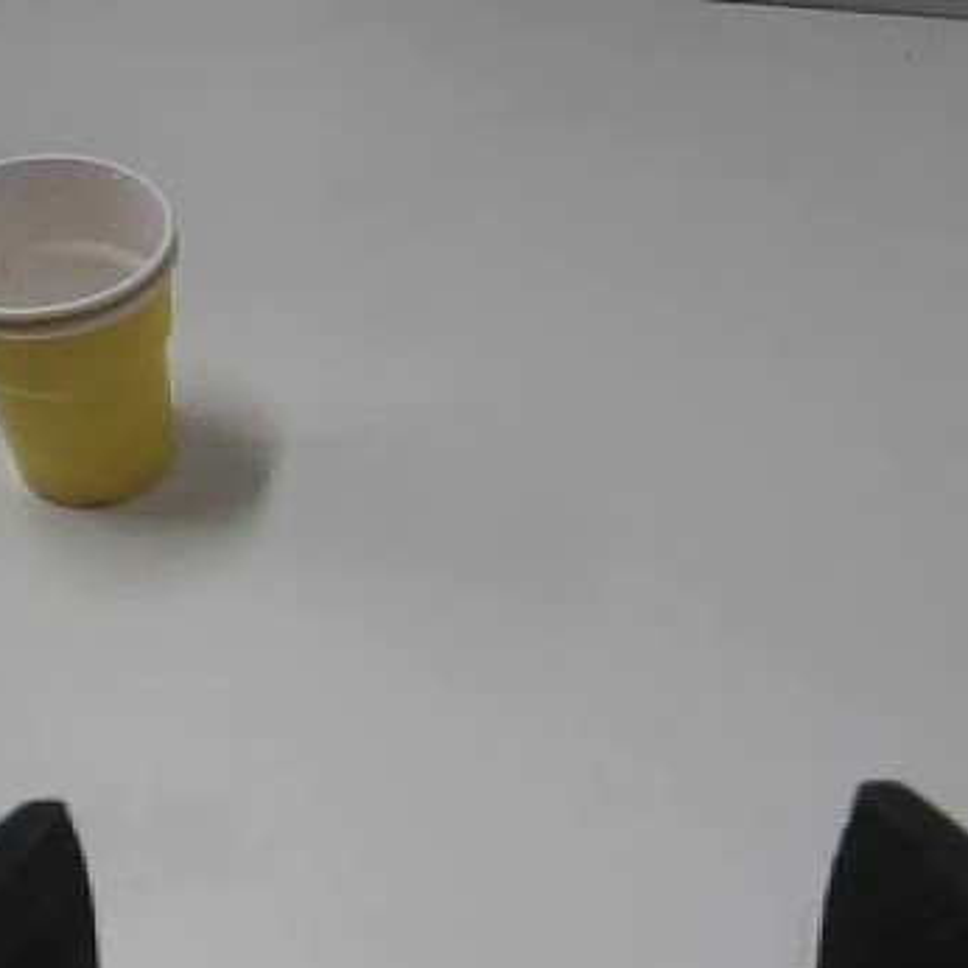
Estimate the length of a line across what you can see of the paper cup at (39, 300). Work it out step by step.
Actual size ≈ 9.5 cm
Edge pixels: (39, 158), (39, 493)
Size in the image = 493 - 158 = 335 px
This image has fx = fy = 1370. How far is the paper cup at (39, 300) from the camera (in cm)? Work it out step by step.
Depth = focal length × actual size / size in the image = 1370 × 9.5 / 335 = 38.9 cm
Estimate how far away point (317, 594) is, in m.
0.401
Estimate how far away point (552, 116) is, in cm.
55.3
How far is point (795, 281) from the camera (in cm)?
49.5
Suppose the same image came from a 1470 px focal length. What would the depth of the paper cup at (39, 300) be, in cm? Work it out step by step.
Depth = focal length × actual size / size in the image = 1470 × 9.5 / 335 = 41.7 cm
